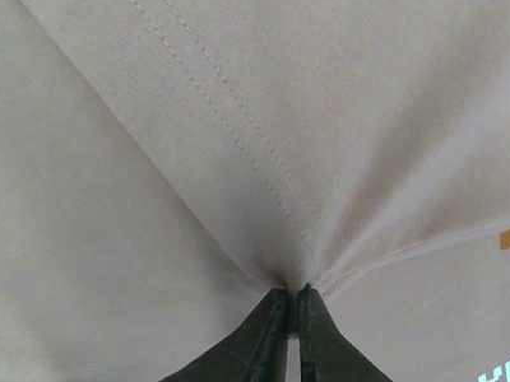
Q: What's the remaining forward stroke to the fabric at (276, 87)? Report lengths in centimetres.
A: 2.9 centimetres
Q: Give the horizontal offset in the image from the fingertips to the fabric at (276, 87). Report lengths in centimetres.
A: left by 0.4 centimetres
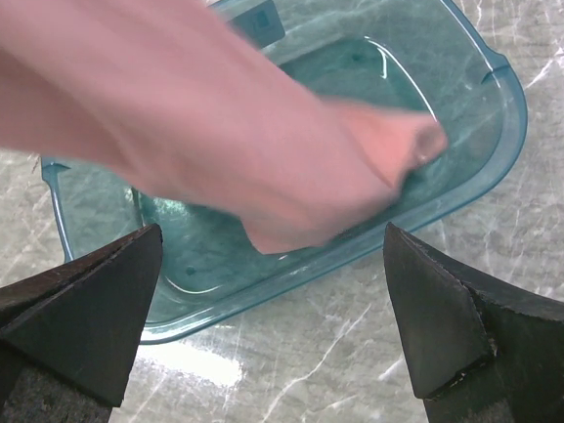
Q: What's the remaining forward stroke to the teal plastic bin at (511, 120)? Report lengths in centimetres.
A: 12.1 centimetres
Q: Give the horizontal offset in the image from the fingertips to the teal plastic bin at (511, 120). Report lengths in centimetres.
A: right by 15.9 centimetres
